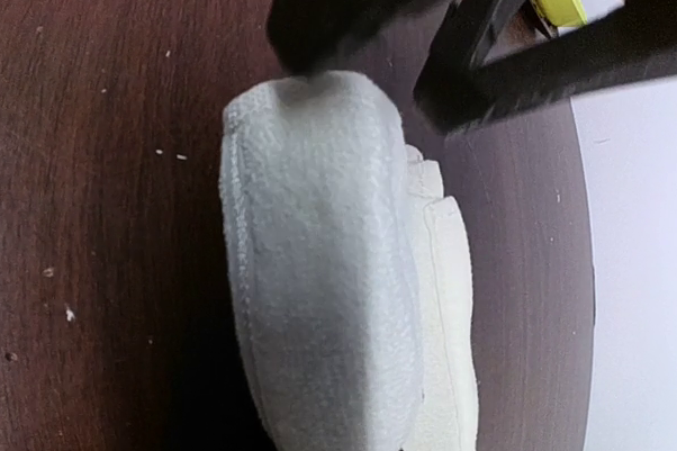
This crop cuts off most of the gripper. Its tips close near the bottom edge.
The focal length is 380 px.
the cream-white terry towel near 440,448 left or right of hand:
right
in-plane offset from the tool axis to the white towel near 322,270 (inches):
0 to the left, 2 up
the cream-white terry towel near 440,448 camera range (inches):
5
